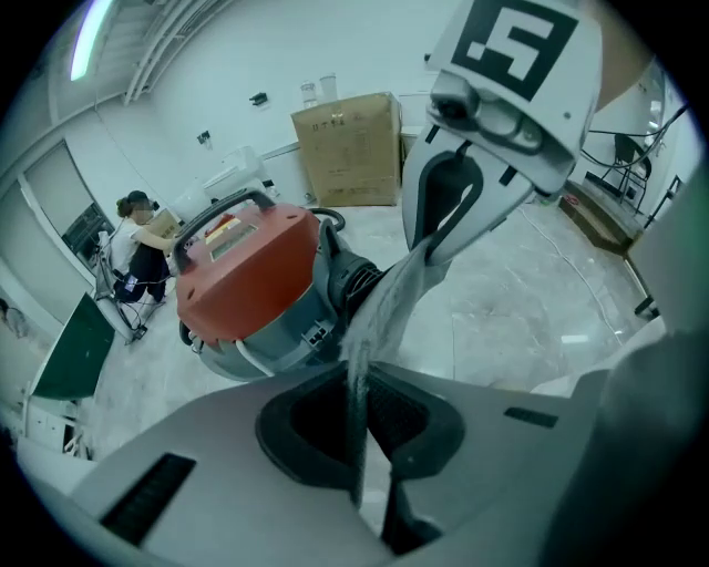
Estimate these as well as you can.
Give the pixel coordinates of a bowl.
not in frame
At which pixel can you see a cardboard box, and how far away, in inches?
(349, 143), 31 inches
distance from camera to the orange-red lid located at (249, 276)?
5 inches
